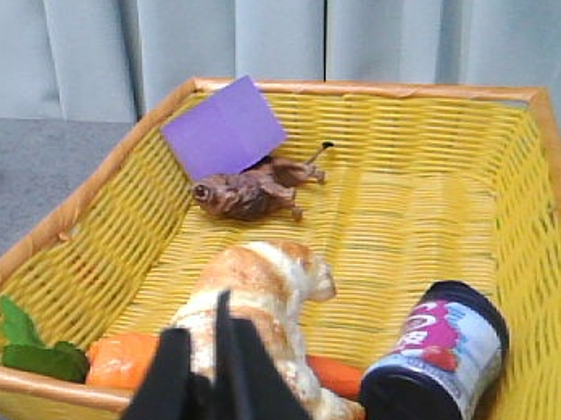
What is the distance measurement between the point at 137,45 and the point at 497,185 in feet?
1.260

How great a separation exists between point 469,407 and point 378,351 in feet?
0.295

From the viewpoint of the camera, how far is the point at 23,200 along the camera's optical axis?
0.641 m

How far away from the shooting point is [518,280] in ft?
1.515

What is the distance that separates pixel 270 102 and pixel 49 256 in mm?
252

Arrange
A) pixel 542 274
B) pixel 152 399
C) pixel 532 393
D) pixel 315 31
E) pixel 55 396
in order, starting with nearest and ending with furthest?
pixel 152 399, pixel 55 396, pixel 532 393, pixel 542 274, pixel 315 31

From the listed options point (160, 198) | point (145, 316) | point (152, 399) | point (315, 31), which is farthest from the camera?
point (315, 31)

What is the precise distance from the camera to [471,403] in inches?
14.05

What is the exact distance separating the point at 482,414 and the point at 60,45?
1.856ft

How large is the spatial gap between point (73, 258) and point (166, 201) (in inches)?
4.47

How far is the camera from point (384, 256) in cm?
52.9

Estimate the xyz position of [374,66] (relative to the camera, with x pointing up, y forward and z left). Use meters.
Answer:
(0.135, 0.754, -0.088)

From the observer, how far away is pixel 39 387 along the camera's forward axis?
32.1 centimetres

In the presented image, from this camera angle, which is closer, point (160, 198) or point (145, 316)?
point (145, 316)

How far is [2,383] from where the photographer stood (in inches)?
12.76

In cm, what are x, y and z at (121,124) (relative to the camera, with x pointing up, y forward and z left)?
(8.8, 80.3, 16.3)

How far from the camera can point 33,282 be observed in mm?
426

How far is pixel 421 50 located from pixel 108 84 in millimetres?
309

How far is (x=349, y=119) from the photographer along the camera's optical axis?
2.061 ft

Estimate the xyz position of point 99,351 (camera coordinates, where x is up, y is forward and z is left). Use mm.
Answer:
(-66, 369, 85)

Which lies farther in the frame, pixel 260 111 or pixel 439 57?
pixel 439 57

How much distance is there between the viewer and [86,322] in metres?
0.448

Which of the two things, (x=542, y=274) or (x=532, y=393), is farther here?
(x=542, y=274)
